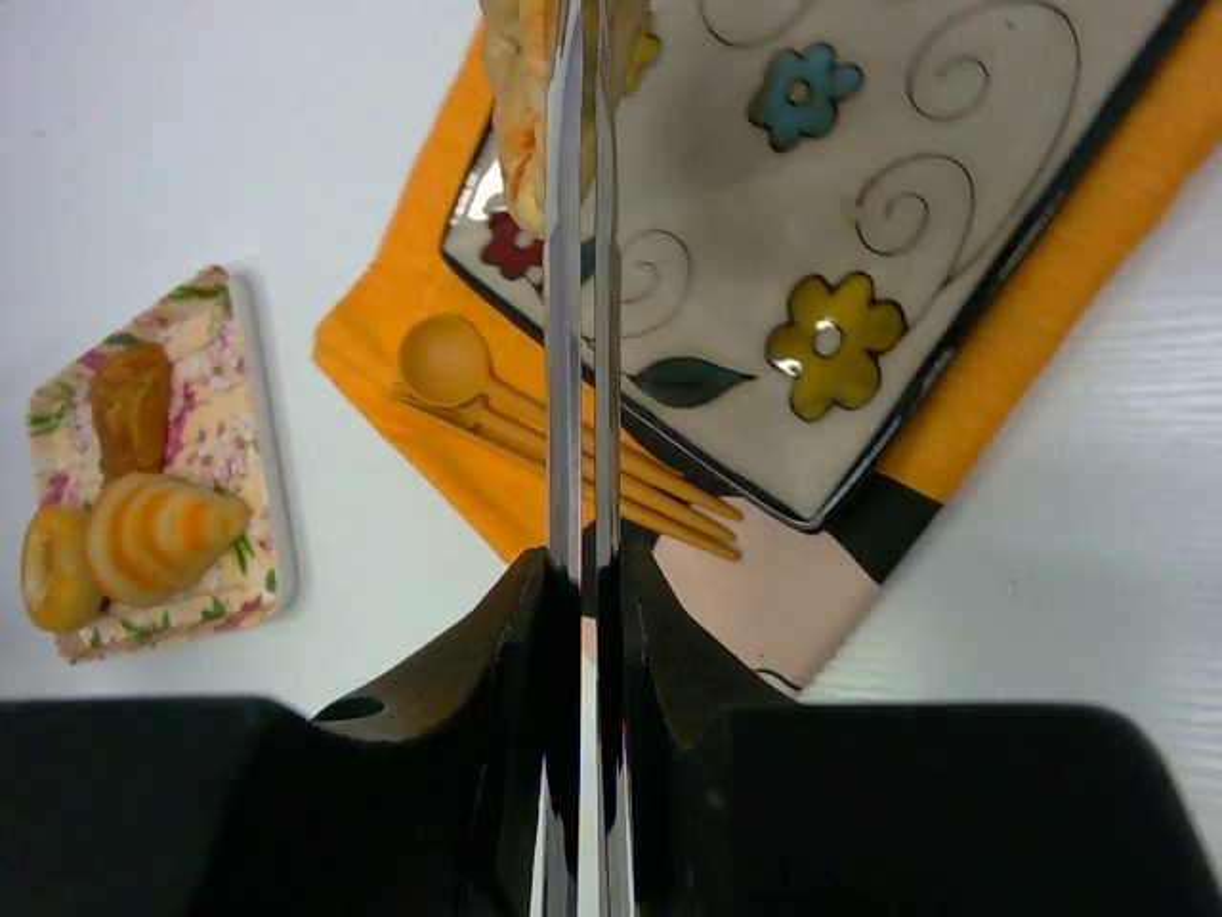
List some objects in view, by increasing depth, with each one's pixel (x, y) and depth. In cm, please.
orange cloth placemat: [1177, 121], 19.6 cm
floral square plate: [820, 201], 24.6 cm
wooden spoon: [443, 358], 33.9 cm
floral rectangular tray: [220, 436], 45.8 cm

